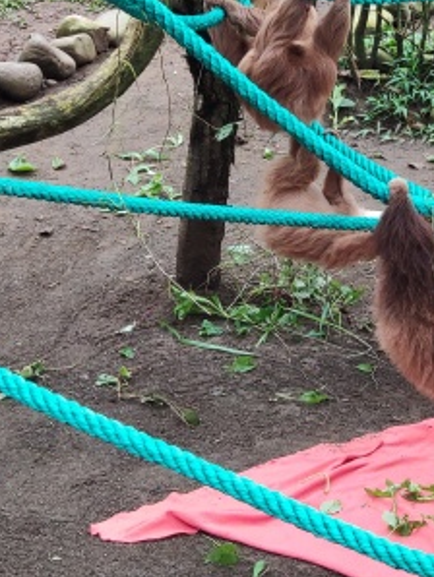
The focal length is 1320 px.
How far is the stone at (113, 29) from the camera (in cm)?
727.7
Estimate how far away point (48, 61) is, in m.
6.750
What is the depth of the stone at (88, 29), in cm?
713.3
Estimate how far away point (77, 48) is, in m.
6.961
